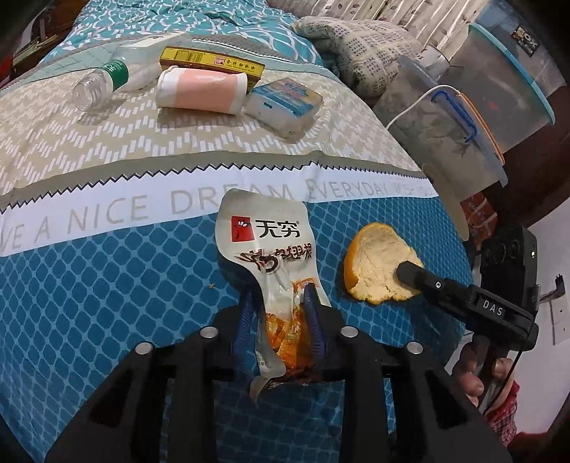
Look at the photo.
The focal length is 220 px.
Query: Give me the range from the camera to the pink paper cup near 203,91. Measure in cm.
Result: Roughly 15.5 centimetres.
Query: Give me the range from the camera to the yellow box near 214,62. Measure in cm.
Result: Roughly 17.6 centimetres.
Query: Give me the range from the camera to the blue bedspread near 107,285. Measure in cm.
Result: Roughly 9.6 centimetres.
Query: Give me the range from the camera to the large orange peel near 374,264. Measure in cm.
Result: Roughly 17.1 centimetres.
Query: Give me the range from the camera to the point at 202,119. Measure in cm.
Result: Roughly 18.6 centimetres.
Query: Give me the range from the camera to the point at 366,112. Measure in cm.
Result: Roughly 40.1 centimetres.
